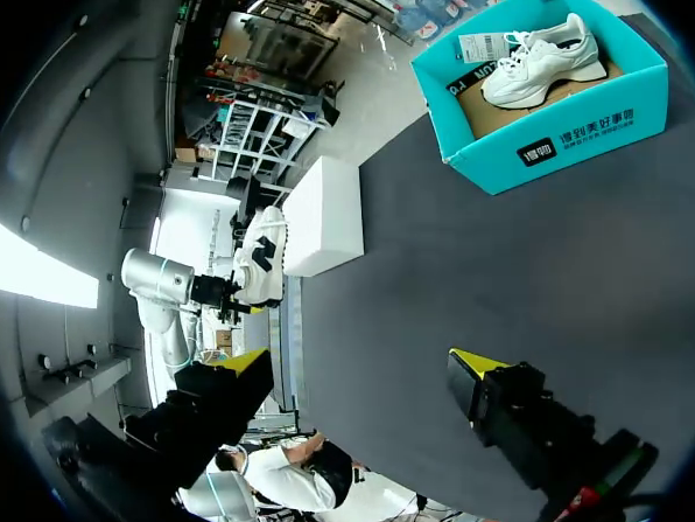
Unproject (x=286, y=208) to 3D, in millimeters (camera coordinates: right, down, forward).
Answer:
(-246, -209, 945)

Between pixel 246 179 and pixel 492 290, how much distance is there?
492.6cm

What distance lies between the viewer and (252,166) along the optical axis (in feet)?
14.530

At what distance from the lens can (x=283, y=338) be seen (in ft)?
4.443

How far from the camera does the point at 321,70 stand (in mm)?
3938

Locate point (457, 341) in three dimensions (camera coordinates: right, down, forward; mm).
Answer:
(209, 154, 416)

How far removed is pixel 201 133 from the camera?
116.46 inches

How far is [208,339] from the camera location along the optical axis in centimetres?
378.1

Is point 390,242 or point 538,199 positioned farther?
point 390,242

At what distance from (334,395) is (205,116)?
11.600 ft

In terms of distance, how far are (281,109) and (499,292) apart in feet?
11.397

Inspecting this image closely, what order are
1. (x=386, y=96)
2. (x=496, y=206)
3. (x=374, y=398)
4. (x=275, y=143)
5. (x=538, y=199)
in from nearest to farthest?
(x=538, y=199) < (x=496, y=206) < (x=374, y=398) < (x=386, y=96) < (x=275, y=143)

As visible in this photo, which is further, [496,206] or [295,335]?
[295,335]

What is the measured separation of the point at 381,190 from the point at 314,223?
21.1cm

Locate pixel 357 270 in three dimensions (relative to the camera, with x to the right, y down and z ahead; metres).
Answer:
(0.030, 0.028, 0.731)

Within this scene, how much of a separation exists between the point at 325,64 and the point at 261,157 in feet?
7.837

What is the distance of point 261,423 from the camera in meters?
1.826

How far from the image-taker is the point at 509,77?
270 mm

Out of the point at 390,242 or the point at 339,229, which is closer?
the point at 390,242

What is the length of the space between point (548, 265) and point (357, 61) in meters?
3.798

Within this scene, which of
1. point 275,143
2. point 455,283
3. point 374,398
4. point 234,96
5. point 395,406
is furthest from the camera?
point 275,143

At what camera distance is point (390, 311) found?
59.1cm

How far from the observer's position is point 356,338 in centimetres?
69.9
